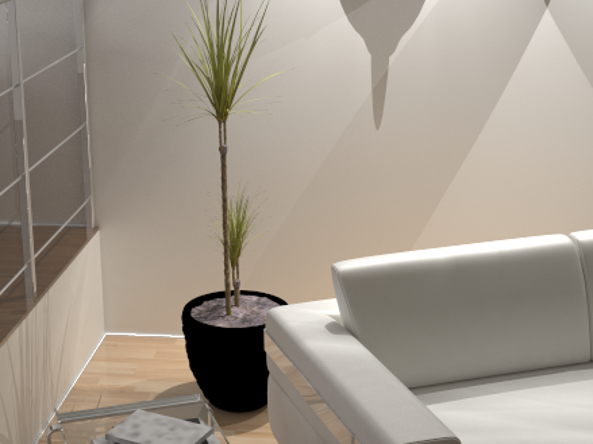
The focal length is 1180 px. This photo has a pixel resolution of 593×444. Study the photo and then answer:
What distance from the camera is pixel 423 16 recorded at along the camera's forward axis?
169 inches

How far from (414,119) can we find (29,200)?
1460 millimetres

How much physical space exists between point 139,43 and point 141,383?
126cm

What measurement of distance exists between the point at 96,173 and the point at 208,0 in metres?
0.82

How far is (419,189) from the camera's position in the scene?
176 inches

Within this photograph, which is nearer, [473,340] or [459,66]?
[473,340]

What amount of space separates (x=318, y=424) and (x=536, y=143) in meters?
1.68

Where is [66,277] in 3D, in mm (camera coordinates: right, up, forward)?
(-823, -199, 4225)

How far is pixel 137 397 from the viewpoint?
424cm

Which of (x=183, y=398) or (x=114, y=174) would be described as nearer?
(x=183, y=398)

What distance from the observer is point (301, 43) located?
4.35m

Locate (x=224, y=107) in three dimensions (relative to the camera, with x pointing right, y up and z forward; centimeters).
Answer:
(-23, 38, 387)

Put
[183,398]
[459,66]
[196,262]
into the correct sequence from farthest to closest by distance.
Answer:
[196,262] > [459,66] > [183,398]

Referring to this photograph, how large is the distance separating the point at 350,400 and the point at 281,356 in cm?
48

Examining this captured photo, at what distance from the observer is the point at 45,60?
14.6 feet

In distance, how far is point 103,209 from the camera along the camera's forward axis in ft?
15.2

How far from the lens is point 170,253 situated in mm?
4652

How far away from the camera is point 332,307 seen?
3.47 meters

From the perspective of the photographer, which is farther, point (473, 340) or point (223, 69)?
point (223, 69)

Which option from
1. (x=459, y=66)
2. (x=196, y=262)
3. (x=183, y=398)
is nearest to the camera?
(x=183, y=398)

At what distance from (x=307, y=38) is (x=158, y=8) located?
57 centimetres

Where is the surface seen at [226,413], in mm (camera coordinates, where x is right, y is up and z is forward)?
(-245, -648, 4126)

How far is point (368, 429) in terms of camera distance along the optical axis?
2816 mm
